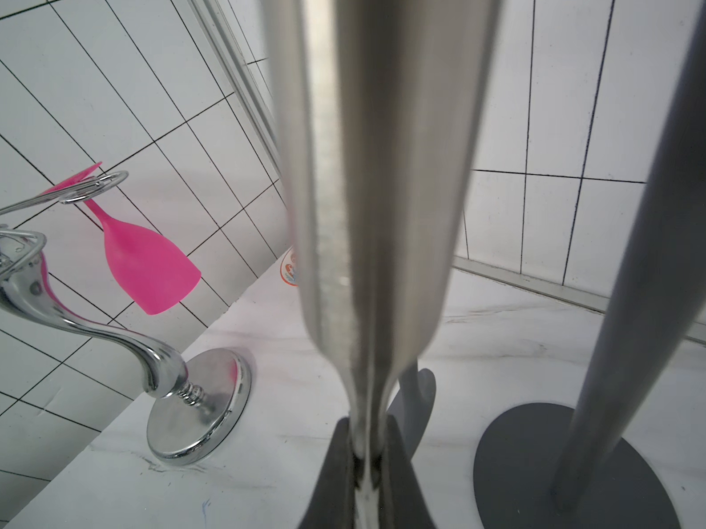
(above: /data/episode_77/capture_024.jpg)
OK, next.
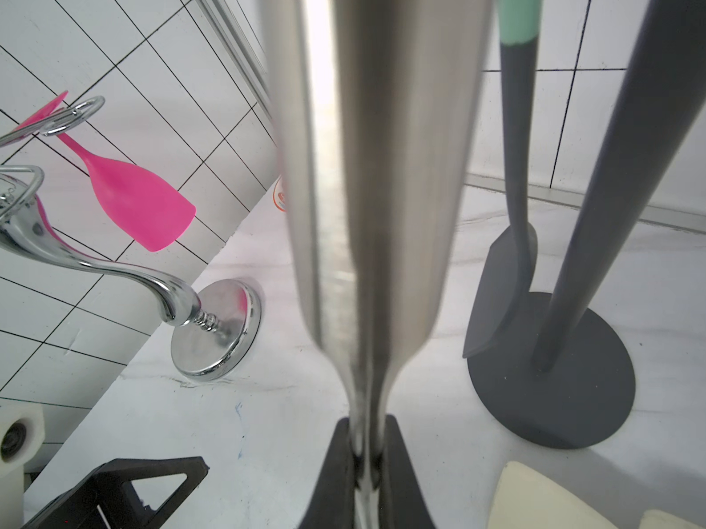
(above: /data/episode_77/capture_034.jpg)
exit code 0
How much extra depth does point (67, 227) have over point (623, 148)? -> Around 36.1 cm deeper.
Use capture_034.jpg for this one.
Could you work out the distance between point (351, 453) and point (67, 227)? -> Straight line: 56.7 cm.
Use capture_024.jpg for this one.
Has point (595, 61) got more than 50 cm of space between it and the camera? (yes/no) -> No.
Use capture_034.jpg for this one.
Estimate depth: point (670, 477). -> The depth is 21.8 cm.
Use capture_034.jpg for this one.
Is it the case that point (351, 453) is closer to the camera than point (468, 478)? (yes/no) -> Yes.
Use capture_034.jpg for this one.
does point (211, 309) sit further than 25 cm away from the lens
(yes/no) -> Yes.
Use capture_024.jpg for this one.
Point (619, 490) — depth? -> Around 22.8 cm.
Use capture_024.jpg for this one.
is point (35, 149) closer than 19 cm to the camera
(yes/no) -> No.
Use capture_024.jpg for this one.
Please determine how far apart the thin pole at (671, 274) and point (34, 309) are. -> Close to 43.7 cm.
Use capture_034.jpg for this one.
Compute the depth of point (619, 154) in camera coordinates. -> The camera is 9.3 cm from point (619, 154).
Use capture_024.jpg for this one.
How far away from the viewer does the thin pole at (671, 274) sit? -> About 7.0 cm.
